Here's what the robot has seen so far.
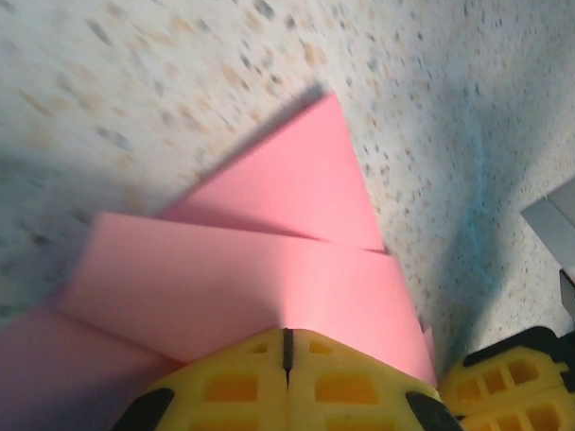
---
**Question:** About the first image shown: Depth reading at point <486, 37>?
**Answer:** 0.152 m

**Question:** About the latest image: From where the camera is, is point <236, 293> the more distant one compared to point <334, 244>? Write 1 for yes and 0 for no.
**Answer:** 0

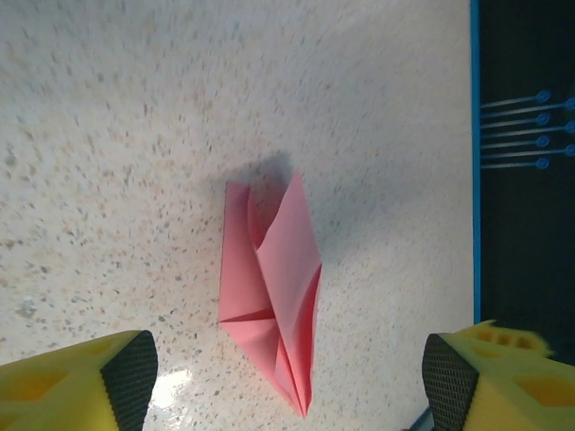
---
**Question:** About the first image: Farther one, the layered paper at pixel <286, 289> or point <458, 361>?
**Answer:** point <458, 361>

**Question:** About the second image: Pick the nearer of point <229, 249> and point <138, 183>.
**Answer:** point <138, 183>

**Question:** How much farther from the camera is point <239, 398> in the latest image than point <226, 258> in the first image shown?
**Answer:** 0.193 m

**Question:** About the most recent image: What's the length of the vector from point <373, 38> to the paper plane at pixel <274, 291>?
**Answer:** 0.295 m

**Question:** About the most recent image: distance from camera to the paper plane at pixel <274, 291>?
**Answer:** 0.259 m

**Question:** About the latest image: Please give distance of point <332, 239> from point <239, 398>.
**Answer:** 0.158 m

